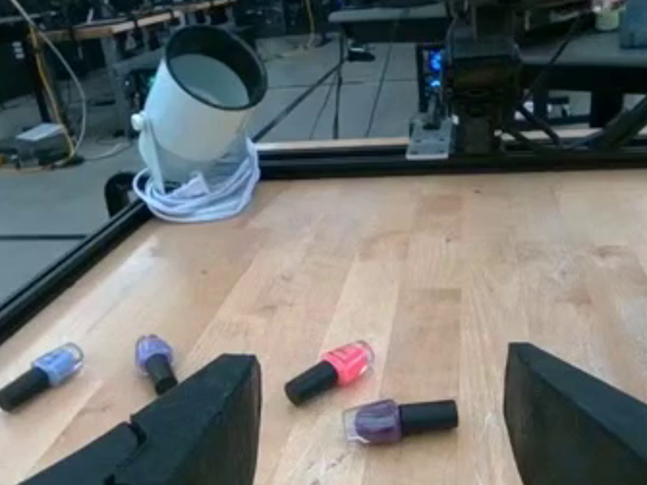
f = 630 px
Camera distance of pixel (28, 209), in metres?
Roughly 3.217 m

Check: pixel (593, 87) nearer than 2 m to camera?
Yep

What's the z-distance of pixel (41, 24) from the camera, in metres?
Roughly 3.555 m

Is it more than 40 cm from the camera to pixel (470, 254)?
Yep

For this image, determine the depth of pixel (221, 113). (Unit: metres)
Roughly 0.639 m

